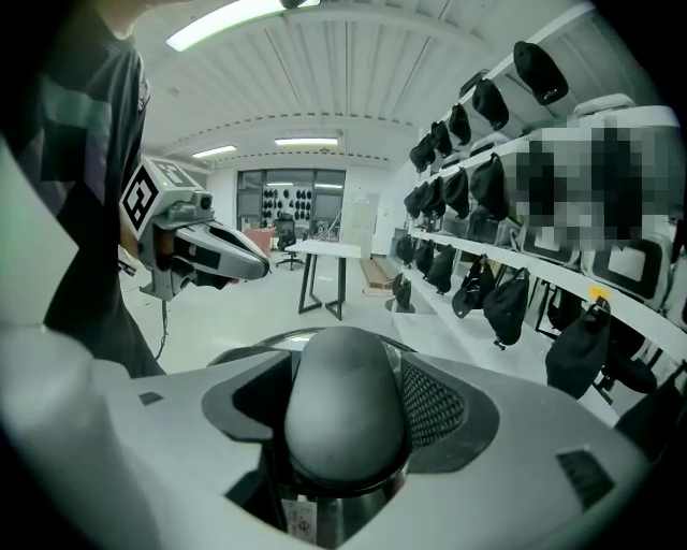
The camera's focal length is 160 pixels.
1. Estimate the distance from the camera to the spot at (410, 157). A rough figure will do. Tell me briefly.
1.1 m, roughly.
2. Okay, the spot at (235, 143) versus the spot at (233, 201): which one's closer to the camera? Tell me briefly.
The spot at (235, 143) is closer to the camera.
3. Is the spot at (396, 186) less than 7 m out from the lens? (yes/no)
Yes
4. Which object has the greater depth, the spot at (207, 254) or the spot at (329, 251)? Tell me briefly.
That would be the spot at (329, 251).
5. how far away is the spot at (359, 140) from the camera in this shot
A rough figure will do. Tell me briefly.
I'd say 2.9 m.
